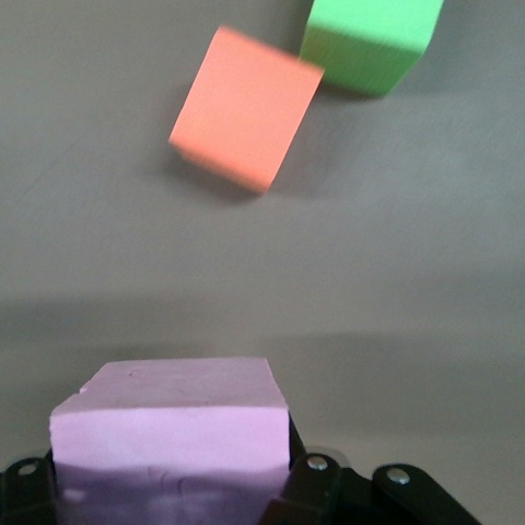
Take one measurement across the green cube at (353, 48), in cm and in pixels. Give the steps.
Real span ≈ 6.4 cm
Endpoints: (300, 48), (426, 48)
Span in the image = 426 − 300 = 126 px
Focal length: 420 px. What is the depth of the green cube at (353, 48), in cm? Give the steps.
Distance = focal length × real span ÷ span in the image = 420 × 6.4 ÷ 126 = 21.3 cm
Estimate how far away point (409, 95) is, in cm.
26.6
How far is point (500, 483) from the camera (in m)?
0.274
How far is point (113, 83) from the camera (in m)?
0.281
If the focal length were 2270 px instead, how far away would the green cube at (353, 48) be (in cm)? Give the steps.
Distance = focal length × real span ÷ span in the image = 2270 × 6.4 ÷ 126 = 115.3 cm
